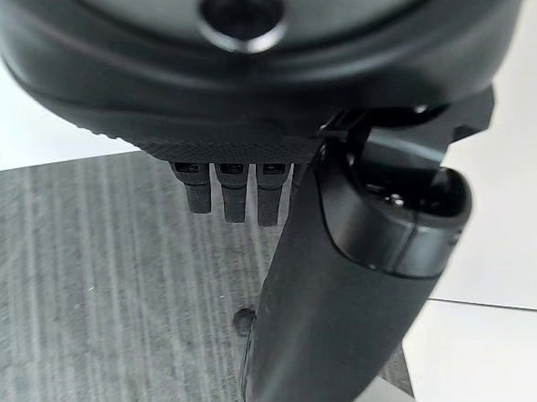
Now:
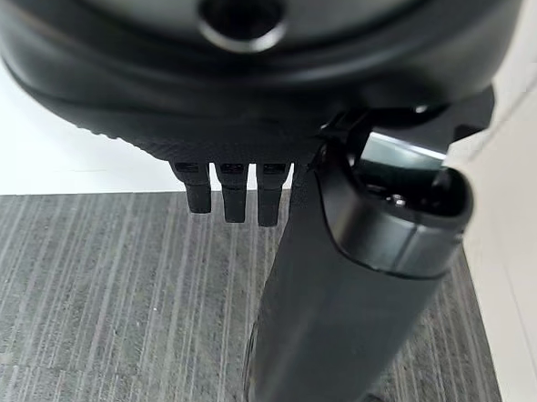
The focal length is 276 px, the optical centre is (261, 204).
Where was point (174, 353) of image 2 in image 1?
[123, 322]
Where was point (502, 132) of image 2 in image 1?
hidden
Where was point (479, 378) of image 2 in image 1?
hidden
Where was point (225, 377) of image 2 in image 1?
[177, 330]
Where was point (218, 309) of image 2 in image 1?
[159, 275]
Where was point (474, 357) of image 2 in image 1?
hidden
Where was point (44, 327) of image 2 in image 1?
out of view
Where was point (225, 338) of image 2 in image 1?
[171, 298]
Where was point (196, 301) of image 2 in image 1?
[134, 272]
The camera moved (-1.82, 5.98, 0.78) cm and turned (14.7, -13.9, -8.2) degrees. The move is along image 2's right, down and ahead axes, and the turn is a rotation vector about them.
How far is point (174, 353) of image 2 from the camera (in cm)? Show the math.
In image 1: (123, 322)
Lens distortion: small
Without the rotation = (123, 322) rotated by (-14.7, 13.9, 8.2) degrees = (165, 382)
Parallax in y = 382 - 353 = 29 px
Pixels from centre = 382 - 204 = 178 px
Depth = (focal length × move down - pixels from centre × move ahead) / parallax = (276 × 5.98 - 178 × 0.78) / 29 = (1650.48 - 138.84) / 29 = 1511.64 / 29 = 52.1 cm
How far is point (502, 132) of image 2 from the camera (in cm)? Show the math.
In image 1: hidden, so can't triangulate
Estimated depth ≈ 43.1 cm
